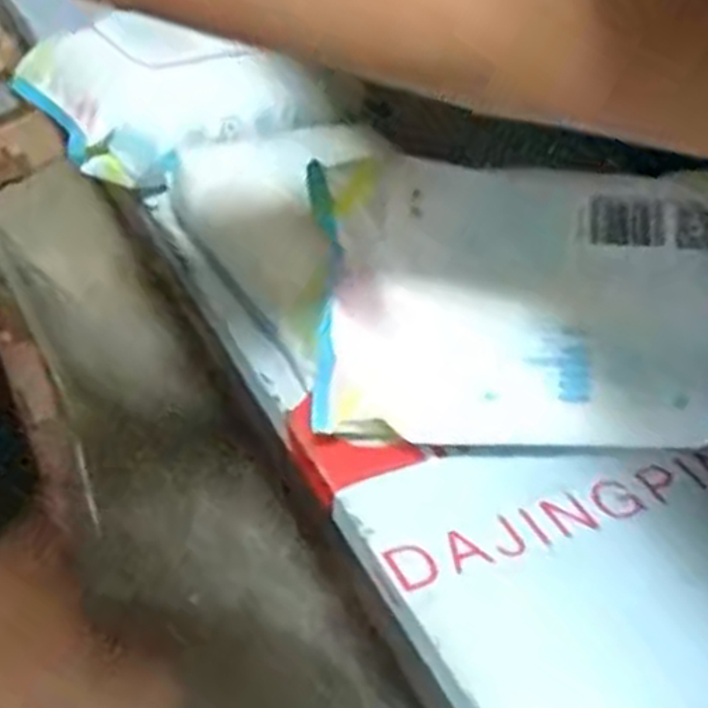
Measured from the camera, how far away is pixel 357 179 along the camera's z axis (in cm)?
40.7

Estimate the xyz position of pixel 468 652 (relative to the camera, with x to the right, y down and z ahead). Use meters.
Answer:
(0.039, 0.101, 0.357)

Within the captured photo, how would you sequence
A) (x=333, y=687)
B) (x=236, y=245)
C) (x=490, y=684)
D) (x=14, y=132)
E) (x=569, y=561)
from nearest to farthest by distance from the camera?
(x=490, y=684) < (x=569, y=561) < (x=236, y=245) < (x=333, y=687) < (x=14, y=132)

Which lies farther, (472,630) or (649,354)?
(649,354)

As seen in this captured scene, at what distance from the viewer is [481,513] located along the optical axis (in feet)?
1.338

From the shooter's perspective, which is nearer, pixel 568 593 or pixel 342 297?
pixel 568 593

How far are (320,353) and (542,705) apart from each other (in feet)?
0.521

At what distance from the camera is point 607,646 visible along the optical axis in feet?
1.195

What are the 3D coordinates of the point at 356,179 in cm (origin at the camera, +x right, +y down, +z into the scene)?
(0.1, -6.6, 40.7)

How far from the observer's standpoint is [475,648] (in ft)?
1.176

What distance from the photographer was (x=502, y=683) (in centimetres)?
34.9

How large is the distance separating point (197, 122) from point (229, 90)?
0.026 metres

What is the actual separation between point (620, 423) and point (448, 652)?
11.8cm

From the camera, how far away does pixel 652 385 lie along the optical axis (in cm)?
41.7

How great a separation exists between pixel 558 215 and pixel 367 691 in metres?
0.373

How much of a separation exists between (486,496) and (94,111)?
281 millimetres

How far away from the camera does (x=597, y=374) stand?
1.351 feet

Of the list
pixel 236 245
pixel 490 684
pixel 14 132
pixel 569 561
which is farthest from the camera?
pixel 14 132

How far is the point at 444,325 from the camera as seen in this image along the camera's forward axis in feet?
1.328

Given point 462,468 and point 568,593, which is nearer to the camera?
point 568,593

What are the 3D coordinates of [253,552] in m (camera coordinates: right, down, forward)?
(-0.071, 0.141, 0.751)

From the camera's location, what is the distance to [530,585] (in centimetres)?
38.2

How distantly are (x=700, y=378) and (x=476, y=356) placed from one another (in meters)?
0.092
